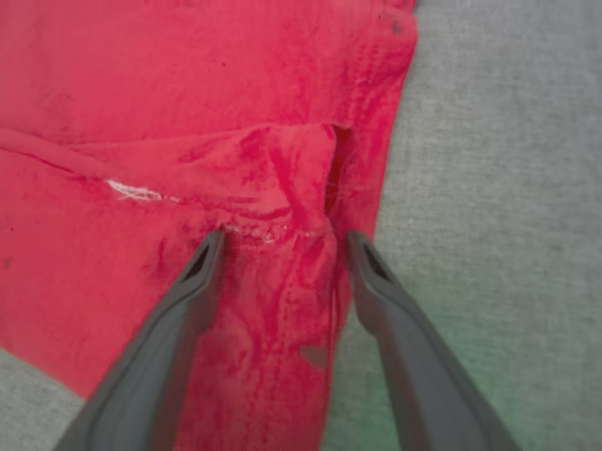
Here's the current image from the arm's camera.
What's the camera's distance to pixel (466, 41) (mm)? Roughly is fine. Number only.
Answer:
125
Can you see the garment? True or false?
Answer:
true
How far is it from pixel (574, 368) over to pixel (435, 258) (mm)? Roughly is fine. Number only.
Answer:
46
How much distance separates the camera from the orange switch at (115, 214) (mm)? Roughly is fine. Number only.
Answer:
not in frame
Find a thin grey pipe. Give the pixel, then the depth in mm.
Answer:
no thin grey pipe in view
